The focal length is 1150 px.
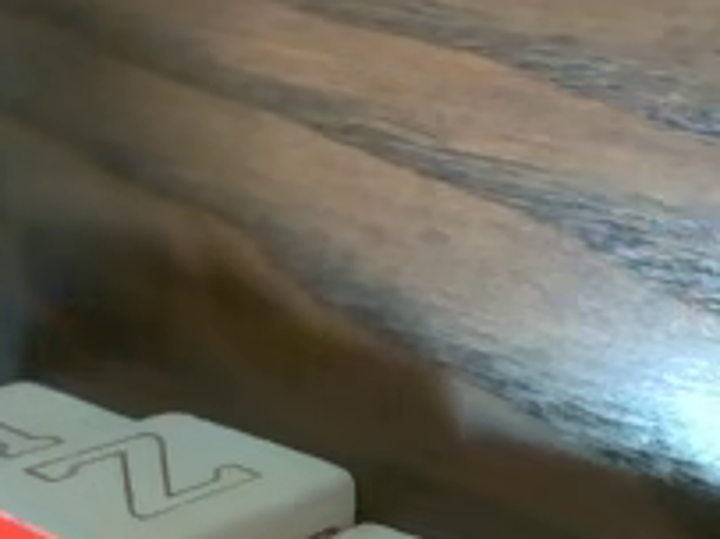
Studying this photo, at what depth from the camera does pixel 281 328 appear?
0.415 ft

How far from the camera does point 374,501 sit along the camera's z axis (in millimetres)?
121

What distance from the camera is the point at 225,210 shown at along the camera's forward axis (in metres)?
0.130

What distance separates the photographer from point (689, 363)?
0.094m

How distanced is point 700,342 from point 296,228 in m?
0.047

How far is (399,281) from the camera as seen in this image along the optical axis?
0.375 feet

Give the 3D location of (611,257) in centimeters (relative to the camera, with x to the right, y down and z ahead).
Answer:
(2.2, -0.1, 9.8)

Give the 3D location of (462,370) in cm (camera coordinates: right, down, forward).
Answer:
(1.0, 1.0, 11.0)

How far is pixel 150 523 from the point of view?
0.107 m

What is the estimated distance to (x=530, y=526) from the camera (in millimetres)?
108

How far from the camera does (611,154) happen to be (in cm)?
9.7

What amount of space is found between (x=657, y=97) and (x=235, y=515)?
0.178 feet

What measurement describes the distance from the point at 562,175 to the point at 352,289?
28mm

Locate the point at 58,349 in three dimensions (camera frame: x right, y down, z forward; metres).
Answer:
(-0.038, 0.010, 0.154)

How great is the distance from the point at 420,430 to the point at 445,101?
0.107 feet

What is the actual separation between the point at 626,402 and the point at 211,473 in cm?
4.5

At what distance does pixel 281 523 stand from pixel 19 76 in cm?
7.0

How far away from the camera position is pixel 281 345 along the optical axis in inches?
4.99
